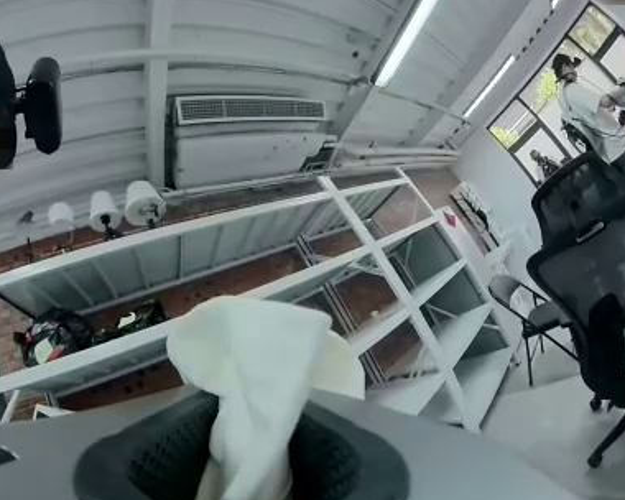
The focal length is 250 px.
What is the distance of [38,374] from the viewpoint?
1.463 feet

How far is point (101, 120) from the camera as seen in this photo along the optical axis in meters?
1.103

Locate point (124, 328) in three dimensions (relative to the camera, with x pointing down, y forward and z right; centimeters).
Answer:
(28.7, 70.0, -66.3)

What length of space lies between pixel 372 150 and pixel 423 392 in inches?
93.01

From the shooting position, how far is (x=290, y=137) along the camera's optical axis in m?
1.896

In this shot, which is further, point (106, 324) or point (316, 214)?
point (316, 214)

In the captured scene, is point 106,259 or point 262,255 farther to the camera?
point 262,255

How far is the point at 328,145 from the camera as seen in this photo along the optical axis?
2280mm

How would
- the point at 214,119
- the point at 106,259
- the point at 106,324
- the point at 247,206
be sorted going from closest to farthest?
1. the point at 106,259
2. the point at 106,324
3. the point at 214,119
4. the point at 247,206

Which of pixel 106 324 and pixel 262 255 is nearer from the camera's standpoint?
pixel 106 324

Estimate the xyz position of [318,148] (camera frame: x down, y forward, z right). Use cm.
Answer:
(-92.1, 223.0, 7.6)

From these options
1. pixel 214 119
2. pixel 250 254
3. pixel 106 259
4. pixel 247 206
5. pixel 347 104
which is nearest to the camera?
pixel 106 259

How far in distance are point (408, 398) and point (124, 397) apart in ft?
4.953

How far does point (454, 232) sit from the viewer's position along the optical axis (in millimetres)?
2161

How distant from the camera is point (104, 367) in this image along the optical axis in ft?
2.729

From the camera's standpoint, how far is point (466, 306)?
82.55 inches

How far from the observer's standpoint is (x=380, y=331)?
3.918 ft

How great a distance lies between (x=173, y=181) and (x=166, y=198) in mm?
184

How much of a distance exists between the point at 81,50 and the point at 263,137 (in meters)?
1.294

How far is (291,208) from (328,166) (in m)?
1.331

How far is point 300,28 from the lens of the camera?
144.0 centimetres

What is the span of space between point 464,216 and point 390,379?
3251 millimetres

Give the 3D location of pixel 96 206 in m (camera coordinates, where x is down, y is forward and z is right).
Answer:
(-0.219, 0.868, -0.985)
